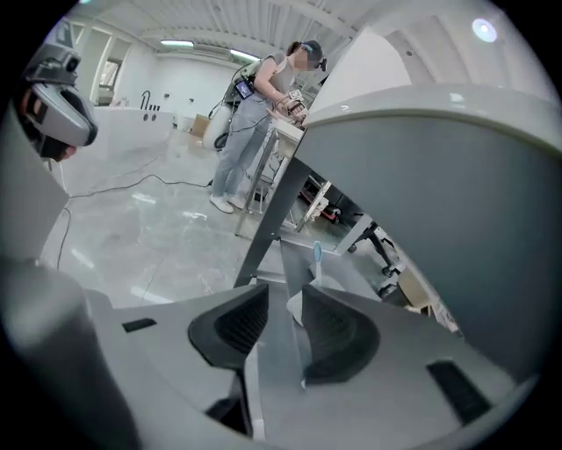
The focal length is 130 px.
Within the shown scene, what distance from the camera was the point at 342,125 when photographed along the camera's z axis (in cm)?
14.3

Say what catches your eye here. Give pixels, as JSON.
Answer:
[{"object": "toothbrush", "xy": [317, 256]}, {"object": "white cup", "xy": [294, 306]}]

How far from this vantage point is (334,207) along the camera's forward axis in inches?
45.80

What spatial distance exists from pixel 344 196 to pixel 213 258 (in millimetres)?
1102

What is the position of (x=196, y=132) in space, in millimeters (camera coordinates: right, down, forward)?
(-2589, -2606, 2936)

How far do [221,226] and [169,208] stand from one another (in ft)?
1.398

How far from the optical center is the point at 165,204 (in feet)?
2.605

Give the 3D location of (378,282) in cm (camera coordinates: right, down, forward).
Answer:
(62.8, 40.9, 76.2)

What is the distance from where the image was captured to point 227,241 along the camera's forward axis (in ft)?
2.714

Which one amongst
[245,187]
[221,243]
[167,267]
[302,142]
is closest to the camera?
[302,142]

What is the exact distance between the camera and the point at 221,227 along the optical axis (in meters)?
0.897

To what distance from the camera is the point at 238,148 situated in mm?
848

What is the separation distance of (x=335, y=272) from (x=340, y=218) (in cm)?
86.7

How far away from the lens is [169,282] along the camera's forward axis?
0.479 m

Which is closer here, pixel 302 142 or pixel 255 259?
pixel 302 142

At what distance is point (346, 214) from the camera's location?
1167mm

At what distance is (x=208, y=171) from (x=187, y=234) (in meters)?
1.057

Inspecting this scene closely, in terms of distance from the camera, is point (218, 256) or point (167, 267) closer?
point (167, 267)
